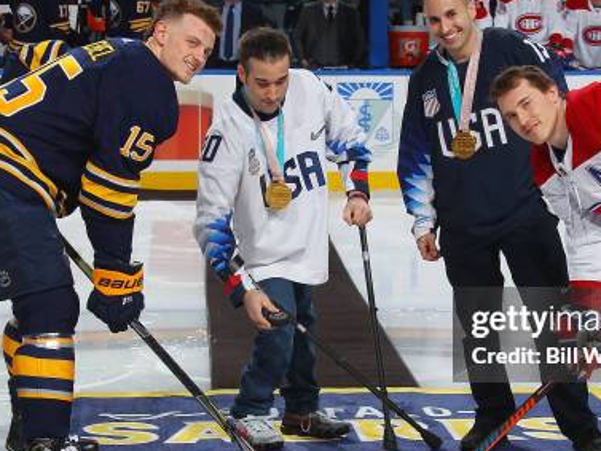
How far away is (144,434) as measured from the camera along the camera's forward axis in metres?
5.38

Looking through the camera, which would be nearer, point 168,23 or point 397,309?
point 168,23

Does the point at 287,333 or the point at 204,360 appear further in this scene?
the point at 204,360

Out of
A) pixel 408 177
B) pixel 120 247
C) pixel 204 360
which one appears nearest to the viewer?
pixel 120 247

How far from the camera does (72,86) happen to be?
457cm

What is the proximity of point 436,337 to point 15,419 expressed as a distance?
2.42 m

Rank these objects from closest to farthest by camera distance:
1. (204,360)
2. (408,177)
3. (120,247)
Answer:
(120,247), (408,177), (204,360)

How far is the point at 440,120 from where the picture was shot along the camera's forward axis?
522cm

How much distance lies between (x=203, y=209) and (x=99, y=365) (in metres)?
1.58

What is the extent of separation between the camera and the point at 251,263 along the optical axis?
17.2 ft

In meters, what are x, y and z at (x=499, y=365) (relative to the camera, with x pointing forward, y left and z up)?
(5.27, -0.68, -0.48)

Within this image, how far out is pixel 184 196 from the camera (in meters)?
11.8

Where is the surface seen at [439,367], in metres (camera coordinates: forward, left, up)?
(6.35, -0.57, -0.58)

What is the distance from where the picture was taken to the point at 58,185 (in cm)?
469

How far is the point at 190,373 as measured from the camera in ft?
20.8

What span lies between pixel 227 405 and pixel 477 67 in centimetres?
159

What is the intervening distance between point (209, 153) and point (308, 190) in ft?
1.19

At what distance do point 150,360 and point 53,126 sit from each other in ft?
7.00

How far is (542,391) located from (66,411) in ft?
4.76

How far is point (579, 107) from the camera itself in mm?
4409

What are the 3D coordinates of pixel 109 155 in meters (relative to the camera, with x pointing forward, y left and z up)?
(4.47, 0.54, 0.20)

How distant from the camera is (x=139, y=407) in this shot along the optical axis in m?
5.76
